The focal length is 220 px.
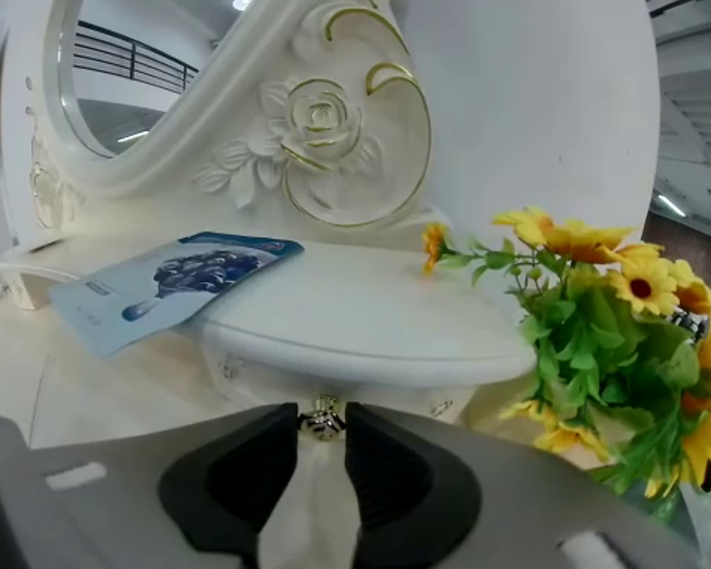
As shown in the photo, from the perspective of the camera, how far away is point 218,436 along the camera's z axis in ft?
0.197

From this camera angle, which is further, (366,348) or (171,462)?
(366,348)

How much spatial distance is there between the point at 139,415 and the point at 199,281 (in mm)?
128

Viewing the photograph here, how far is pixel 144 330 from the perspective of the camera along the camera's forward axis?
62mm

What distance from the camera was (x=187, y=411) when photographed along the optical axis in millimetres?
124

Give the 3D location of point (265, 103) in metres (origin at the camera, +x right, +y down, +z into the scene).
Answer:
(-0.068, -0.149, 0.146)

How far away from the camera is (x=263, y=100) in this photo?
14.4 cm

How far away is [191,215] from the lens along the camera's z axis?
188 mm

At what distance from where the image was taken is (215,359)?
117 millimetres

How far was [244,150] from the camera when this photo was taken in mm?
163

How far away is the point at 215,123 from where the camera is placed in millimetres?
145

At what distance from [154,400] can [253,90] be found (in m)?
0.263

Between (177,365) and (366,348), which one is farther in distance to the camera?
(177,365)

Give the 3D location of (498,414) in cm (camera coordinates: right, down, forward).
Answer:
(7.3, 6.3, 9.6)

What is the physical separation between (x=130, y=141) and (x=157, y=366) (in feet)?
0.836

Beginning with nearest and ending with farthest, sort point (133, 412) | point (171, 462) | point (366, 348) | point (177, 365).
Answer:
point (171, 462)
point (366, 348)
point (133, 412)
point (177, 365)

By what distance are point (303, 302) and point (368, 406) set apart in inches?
2.29
